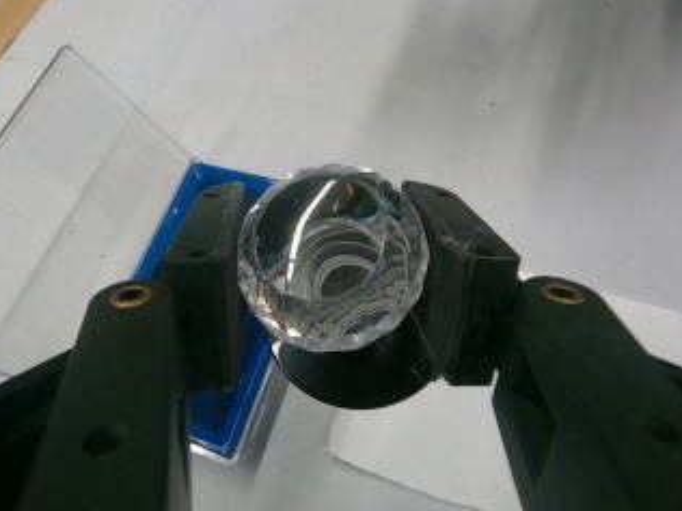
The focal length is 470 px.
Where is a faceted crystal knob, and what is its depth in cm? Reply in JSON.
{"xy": [333, 246], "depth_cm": 9.1}
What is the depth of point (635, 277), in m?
0.206
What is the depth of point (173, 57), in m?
0.327
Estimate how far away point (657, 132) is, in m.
0.232
